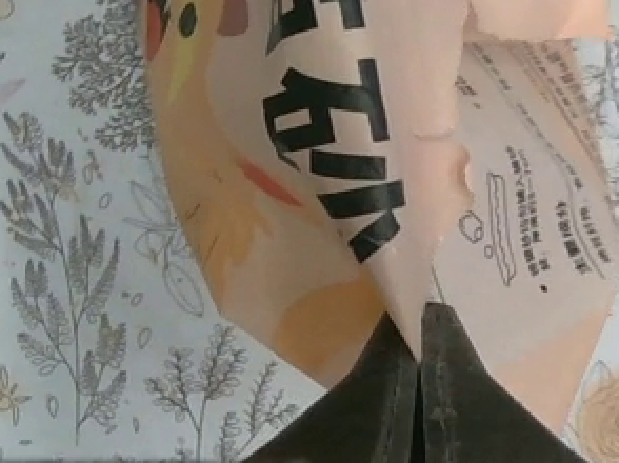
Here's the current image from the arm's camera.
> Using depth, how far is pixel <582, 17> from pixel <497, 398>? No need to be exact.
116 mm
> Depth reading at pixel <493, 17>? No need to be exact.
161 mm
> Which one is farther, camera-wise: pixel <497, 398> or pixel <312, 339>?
pixel <312, 339>
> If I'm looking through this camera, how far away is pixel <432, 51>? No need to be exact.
130 mm
